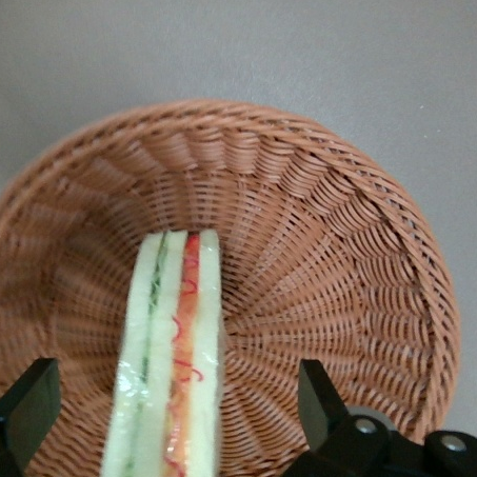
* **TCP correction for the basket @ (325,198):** Right by 3.2 inches / up by 2.4 inches.
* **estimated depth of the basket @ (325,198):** 9.7 inches.
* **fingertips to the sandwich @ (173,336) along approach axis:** 1.8 inches.
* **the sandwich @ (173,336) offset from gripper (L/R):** Left by 0.3 inches.
